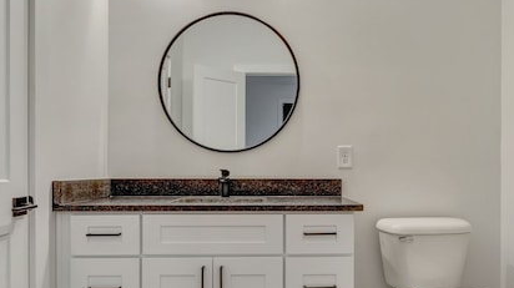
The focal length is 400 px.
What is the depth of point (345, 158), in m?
2.22
